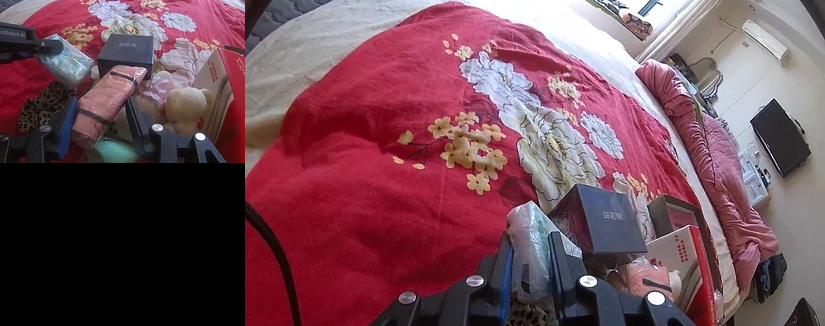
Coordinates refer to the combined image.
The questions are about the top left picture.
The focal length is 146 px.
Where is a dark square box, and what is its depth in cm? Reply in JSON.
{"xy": [127, 55], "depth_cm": 18.6}
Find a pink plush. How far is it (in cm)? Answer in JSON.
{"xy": [157, 87], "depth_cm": 16.1}
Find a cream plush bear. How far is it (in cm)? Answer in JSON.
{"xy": [186, 104], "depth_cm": 12.2}
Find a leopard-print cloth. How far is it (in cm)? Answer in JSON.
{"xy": [42, 104], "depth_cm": 18.8}
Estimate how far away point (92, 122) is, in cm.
10.0
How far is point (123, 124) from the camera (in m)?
0.143
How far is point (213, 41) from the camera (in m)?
0.280
